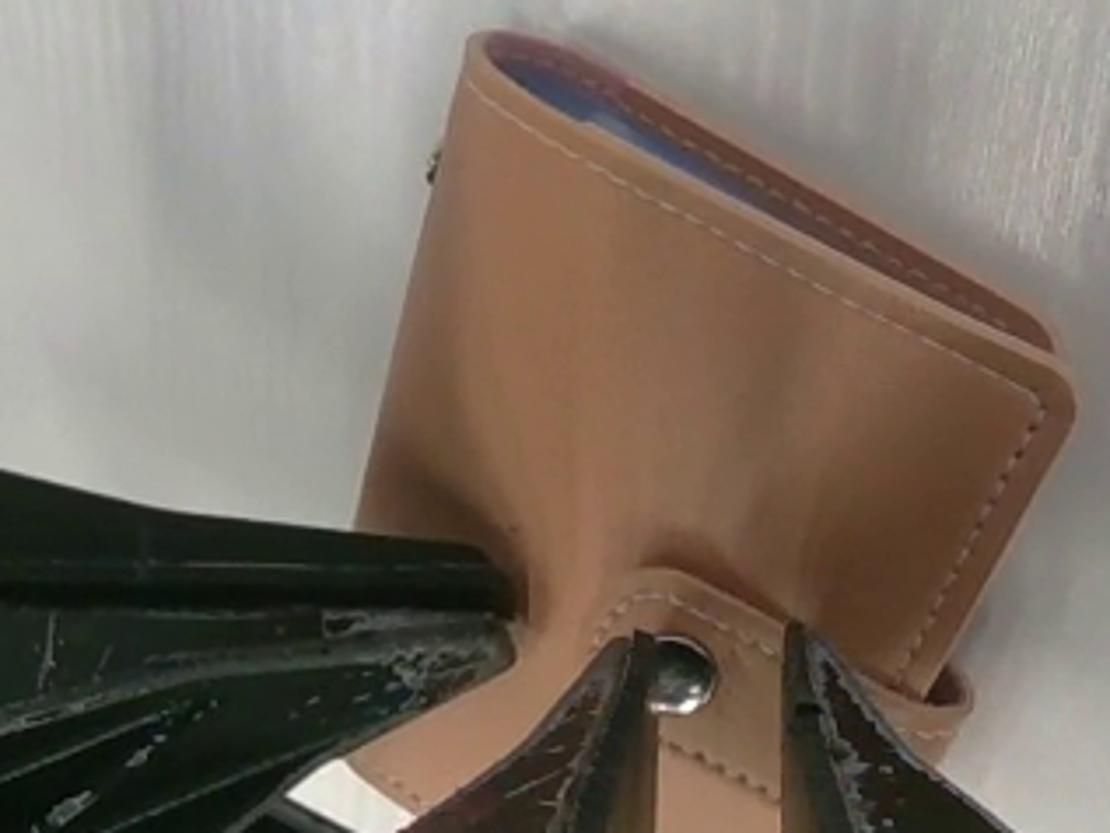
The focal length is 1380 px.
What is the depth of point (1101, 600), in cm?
15.0
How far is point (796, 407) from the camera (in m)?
0.140
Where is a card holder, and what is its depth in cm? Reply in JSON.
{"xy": [726, 414], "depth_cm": 14.4}
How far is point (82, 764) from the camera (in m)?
0.147
